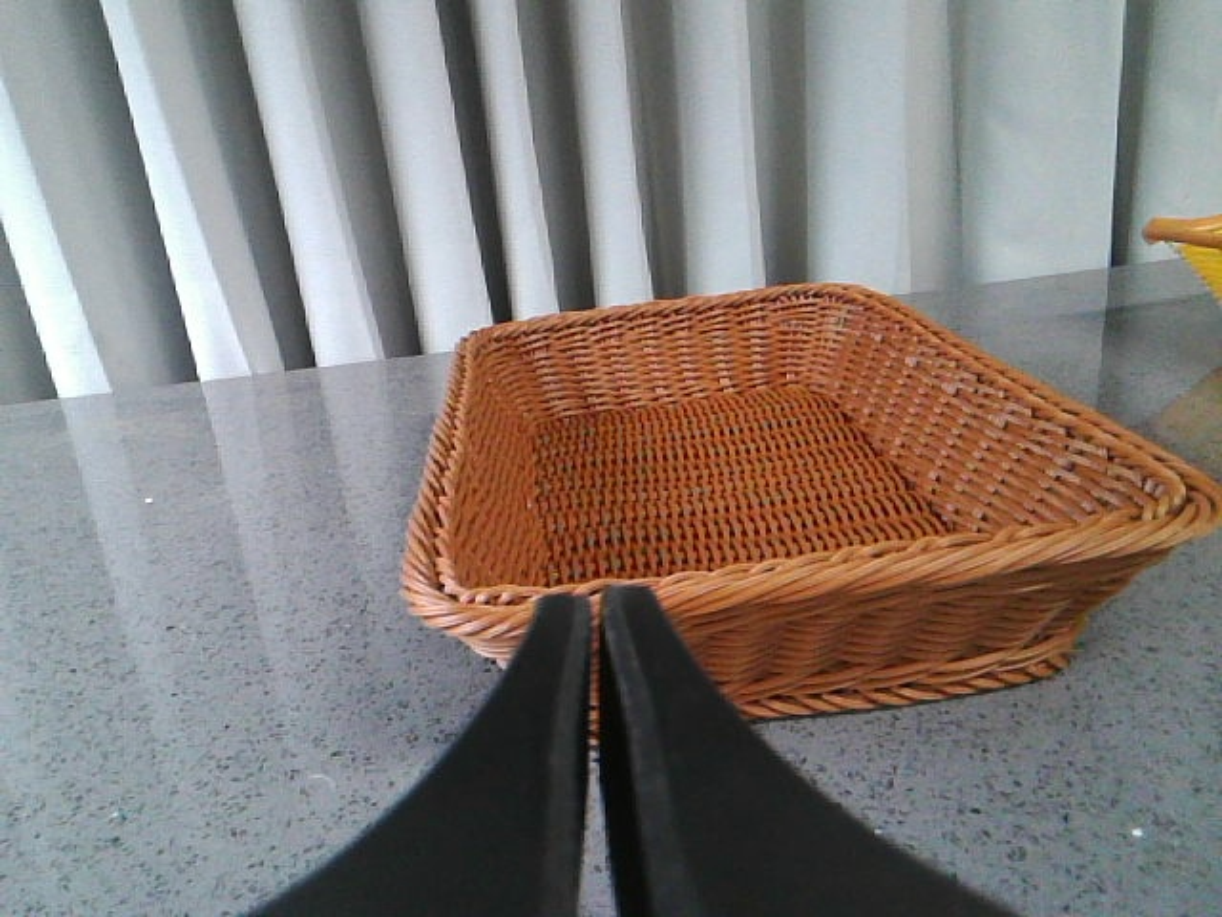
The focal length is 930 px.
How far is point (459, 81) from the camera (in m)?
0.672
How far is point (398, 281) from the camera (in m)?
0.725
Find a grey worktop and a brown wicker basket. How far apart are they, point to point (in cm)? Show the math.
Grey worktop: at (193, 612), depth ≈ 38.8 cm
Brown wicker basket: at (764, 461), depth ≈ 44.5 cm
Offset across the image ≈ 25.1 cm
Depth offset = 44.5 − 38.8 = 5.7 cm
Distance = √(offset across the image² + depth offset²) = √(25.1² + 5.7²) = 25.7 cm
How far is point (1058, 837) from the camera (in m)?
0.240
